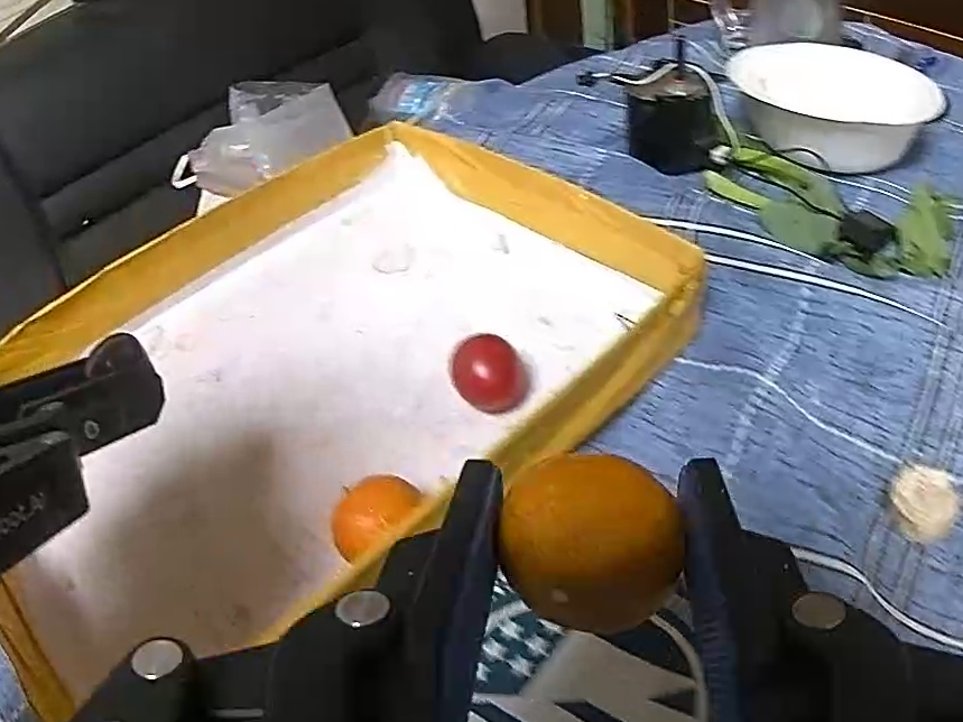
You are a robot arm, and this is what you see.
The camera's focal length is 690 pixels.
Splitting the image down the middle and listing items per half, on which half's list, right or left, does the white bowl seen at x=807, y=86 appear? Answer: Right.
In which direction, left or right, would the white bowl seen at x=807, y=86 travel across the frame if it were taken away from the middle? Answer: Right.
